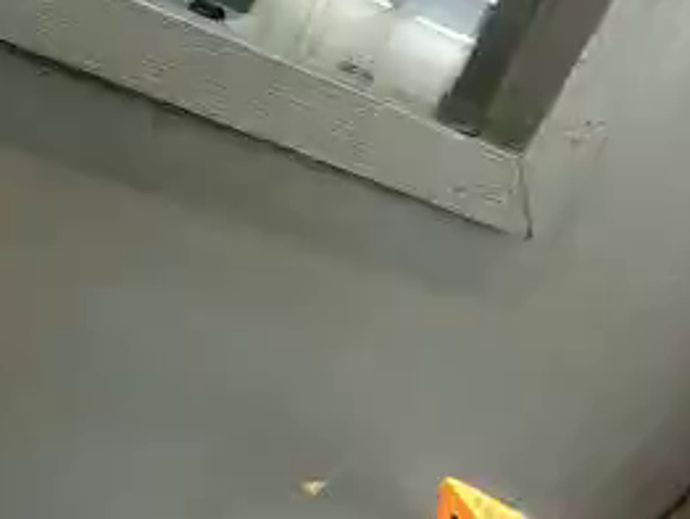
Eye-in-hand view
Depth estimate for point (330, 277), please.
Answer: 21 centimeters.
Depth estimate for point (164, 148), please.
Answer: 18 centimeters.
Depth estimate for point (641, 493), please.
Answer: 28 centimeters.
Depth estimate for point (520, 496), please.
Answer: 27 centimeters.
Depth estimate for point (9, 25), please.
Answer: 15 centimeters.
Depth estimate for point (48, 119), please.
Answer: 16 centimeters.
